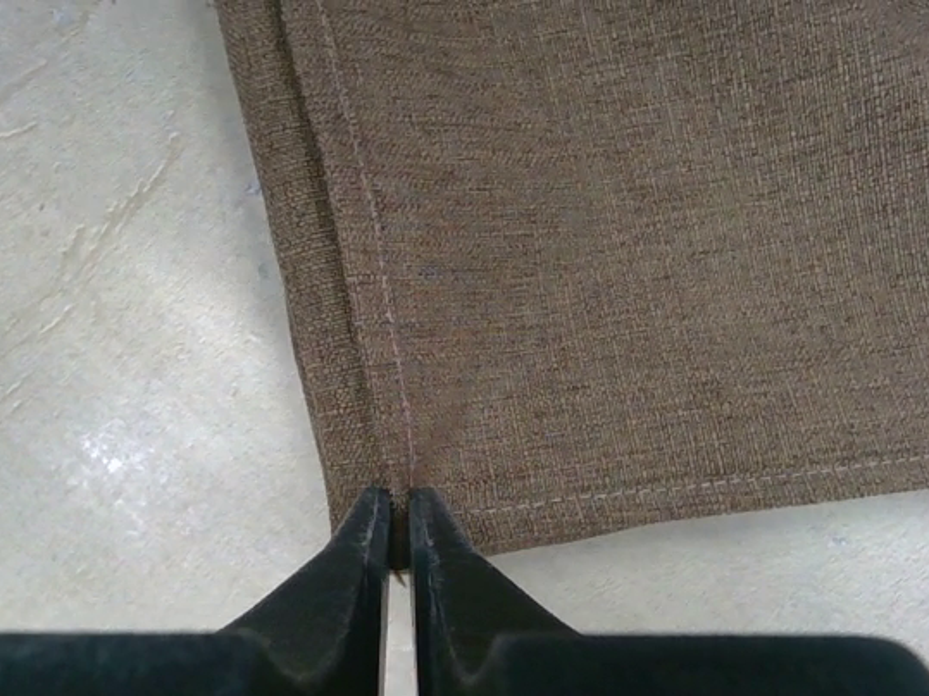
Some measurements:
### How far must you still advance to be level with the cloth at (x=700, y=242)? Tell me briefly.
Looks like 60 mm.

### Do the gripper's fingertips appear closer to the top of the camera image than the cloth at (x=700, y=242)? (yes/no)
No.

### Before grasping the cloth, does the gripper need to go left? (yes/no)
No.

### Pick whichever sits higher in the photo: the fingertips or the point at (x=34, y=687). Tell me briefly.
In the photo, the fingertips appear higher than the point at (x=34, y=687).

